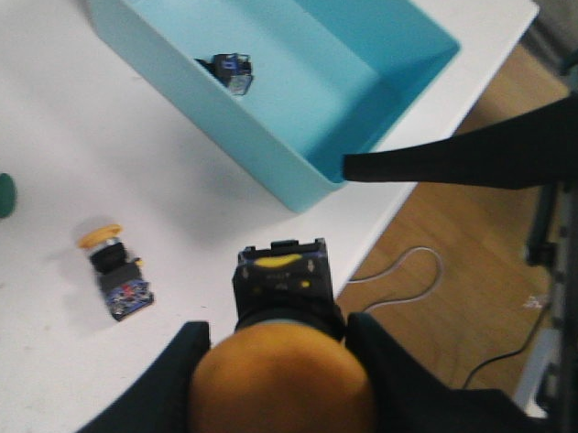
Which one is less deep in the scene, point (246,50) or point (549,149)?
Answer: point (549,149)
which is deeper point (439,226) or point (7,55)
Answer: point (439,226)
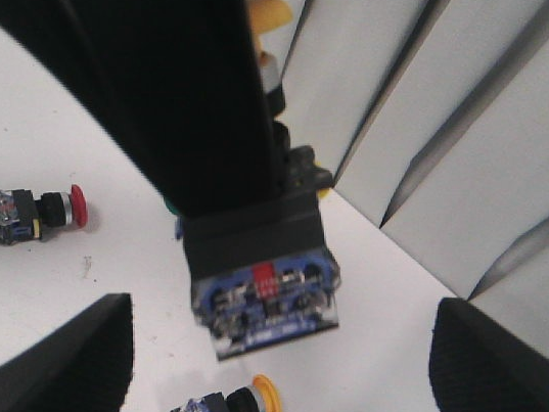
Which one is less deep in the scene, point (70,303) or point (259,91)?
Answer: point (259,91)
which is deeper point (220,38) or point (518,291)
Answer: point (518,291)
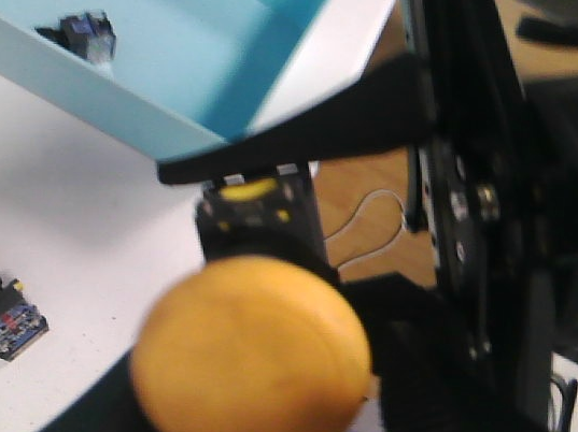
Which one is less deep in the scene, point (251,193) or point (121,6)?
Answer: point (251,193)
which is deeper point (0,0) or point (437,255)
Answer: point (0,0)
